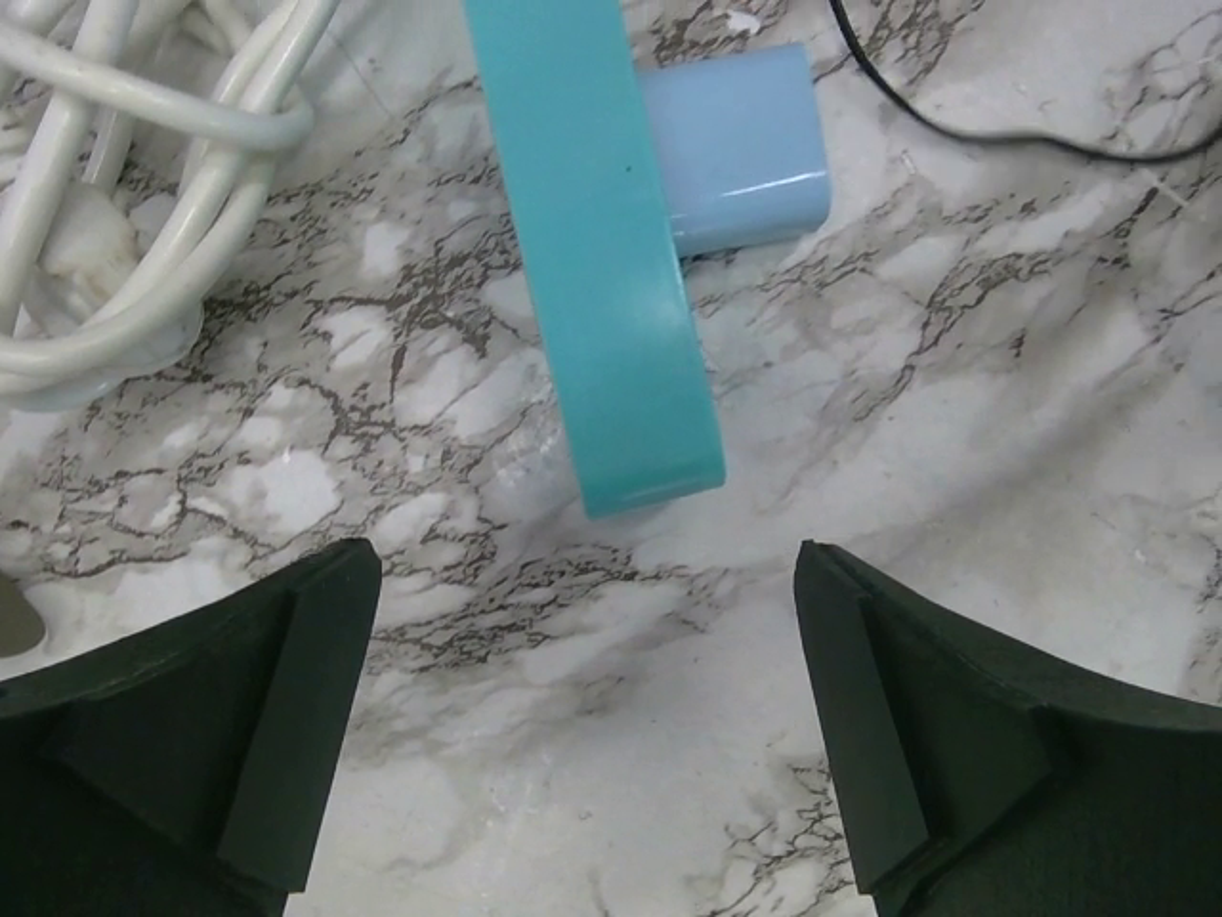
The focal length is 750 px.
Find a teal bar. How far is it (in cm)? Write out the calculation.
Pixel: (569, 123)
Opposite edges: (524, 260), (670, 227)
Apparent size = √((670 - 524)² + (260 - 227)²) = 150 px
Actual size ≈ 3.0 cm
Distance from the camera = focal length × actual size / apparent size = 750 × 3.0 / 150 = 15.0 cm
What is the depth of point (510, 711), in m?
0.204
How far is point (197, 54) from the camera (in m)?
0.188
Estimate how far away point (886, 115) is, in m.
0.197
